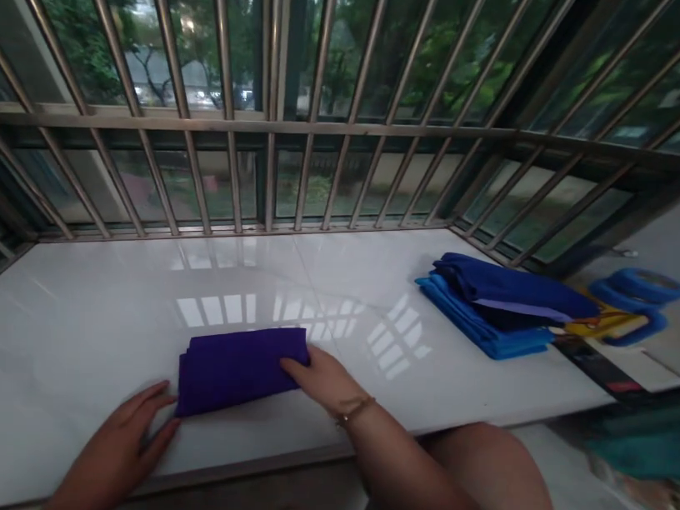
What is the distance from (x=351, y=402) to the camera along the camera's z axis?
0.35m

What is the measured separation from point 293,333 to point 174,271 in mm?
672

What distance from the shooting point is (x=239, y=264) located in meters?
0.99

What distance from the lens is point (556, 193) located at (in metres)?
0.81

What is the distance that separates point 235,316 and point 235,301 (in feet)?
0.56

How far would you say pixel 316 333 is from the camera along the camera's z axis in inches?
48.72

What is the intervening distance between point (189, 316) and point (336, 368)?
1.05 meters

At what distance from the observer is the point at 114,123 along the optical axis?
442mm

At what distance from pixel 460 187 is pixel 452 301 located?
0.66 meters

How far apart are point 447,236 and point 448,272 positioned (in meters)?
0.43

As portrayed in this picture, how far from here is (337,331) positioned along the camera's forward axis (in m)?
1.29

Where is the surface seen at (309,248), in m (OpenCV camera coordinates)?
(-0.122, -0.033, 0.986)

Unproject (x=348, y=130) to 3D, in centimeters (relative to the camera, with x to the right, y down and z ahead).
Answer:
(1.7, -41.6, 64.6)

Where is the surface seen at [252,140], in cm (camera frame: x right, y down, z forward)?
(-21.9, -38.4, 60.4)

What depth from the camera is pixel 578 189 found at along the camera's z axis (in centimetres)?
77.7

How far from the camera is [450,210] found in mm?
1134

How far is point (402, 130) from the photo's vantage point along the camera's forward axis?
696mm
